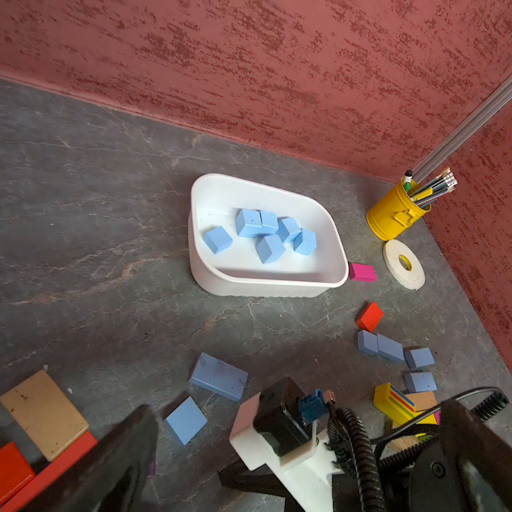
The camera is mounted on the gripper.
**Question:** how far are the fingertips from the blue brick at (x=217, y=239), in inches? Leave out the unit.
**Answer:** 13.6

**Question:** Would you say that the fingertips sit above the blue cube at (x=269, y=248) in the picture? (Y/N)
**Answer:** N

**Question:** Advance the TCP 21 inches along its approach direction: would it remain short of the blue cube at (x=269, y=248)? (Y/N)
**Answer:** N

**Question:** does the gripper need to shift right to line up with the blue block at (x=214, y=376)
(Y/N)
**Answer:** N

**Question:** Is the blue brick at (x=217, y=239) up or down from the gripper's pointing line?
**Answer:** down

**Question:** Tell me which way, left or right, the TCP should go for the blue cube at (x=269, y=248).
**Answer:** left

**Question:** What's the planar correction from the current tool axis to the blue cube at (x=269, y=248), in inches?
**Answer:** left: 1.7; down: 4.0

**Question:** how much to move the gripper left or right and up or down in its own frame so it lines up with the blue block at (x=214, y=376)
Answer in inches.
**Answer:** left: 3.7; down: 6.7

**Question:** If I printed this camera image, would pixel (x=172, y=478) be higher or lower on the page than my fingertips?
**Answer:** lower

